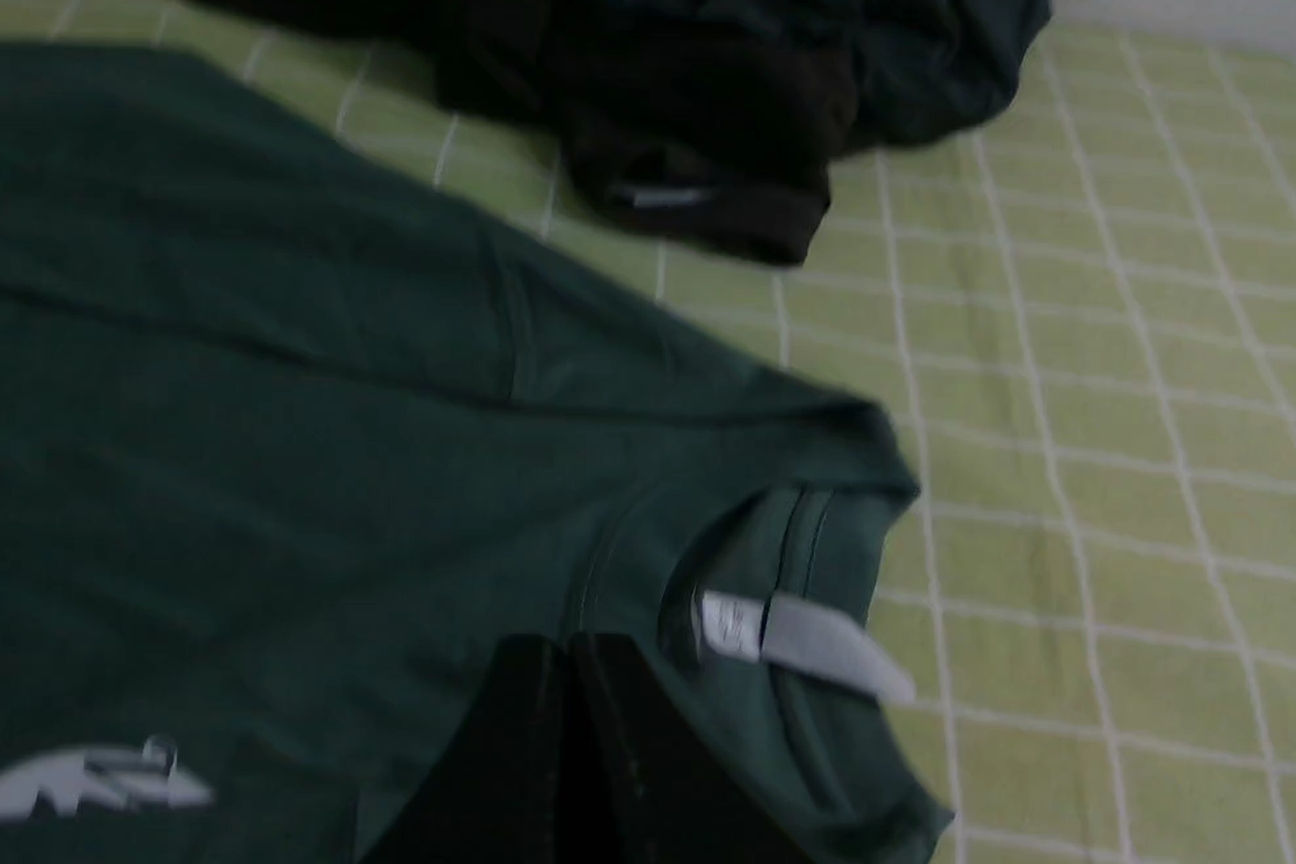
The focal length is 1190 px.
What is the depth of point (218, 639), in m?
0.35
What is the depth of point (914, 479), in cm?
42.6
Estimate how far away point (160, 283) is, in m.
0.46
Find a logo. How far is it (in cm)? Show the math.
Position in the image: (110, 776)
Endpoints: (73, 748), (79, 810)
Size in the image = √((79 - 73)² + (810 - 748)²) = 62 px
True size ≈ 1.7 cm
Depth = focal length × true size / size in the image = 1190 × 1.7 / 62 = 32.6 cm
